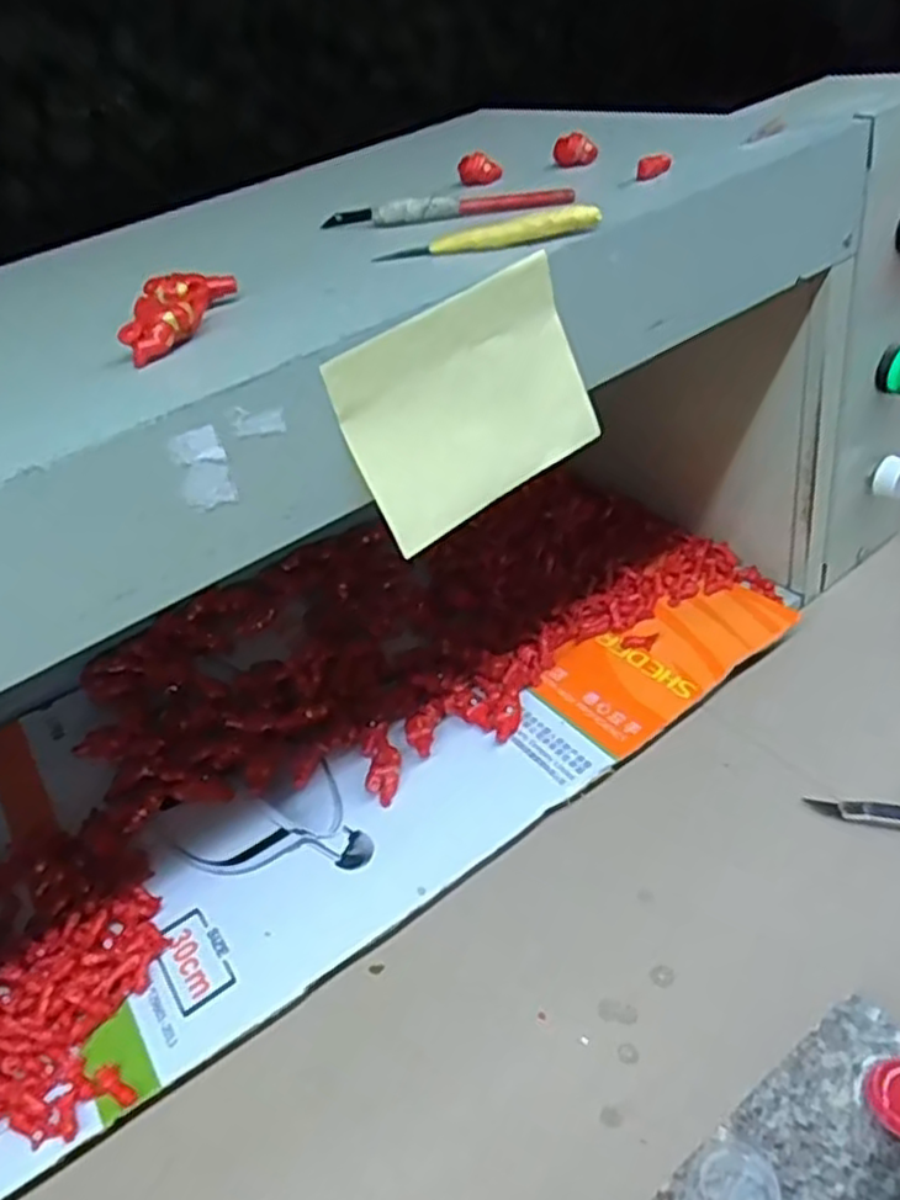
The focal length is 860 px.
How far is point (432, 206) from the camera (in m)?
0.375
